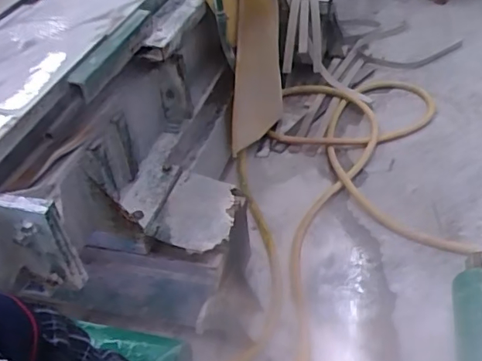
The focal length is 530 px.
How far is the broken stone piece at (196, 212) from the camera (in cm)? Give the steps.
Opposite edges: (165, 201), (231, 226)
Real size ≈ 18.6 cm
Size in the image = √((231 - 165)² + (226 - 201)²) = 71 px
Depth = focal length · real size / size in the image = 530 · 18.6 / 71 = 138.8 cm
